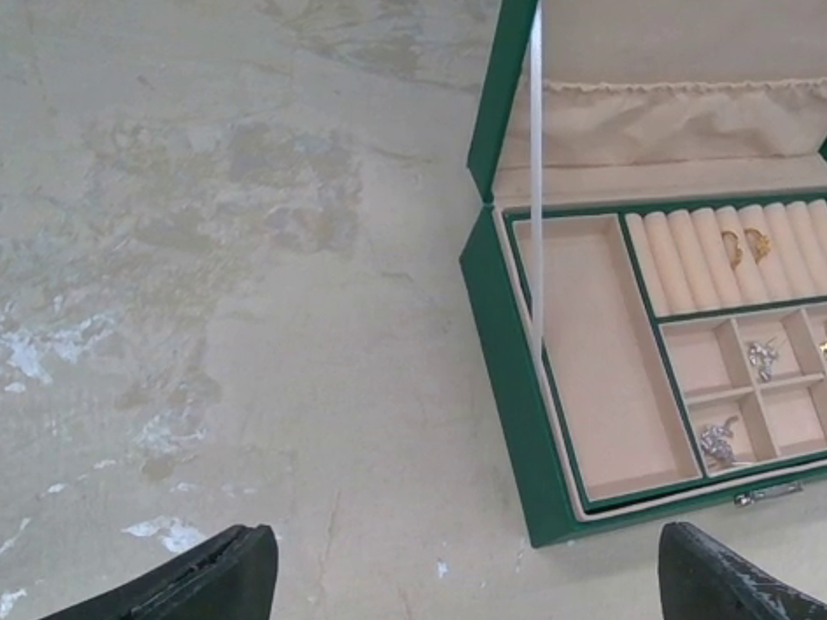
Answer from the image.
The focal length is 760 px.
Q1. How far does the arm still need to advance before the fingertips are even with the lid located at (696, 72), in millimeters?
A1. 297 mm

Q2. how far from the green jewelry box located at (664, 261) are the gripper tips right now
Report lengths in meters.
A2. 0.293 m

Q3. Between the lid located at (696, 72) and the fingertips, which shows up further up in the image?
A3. The lid located at (696, 72)

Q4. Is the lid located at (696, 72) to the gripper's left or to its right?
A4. Right

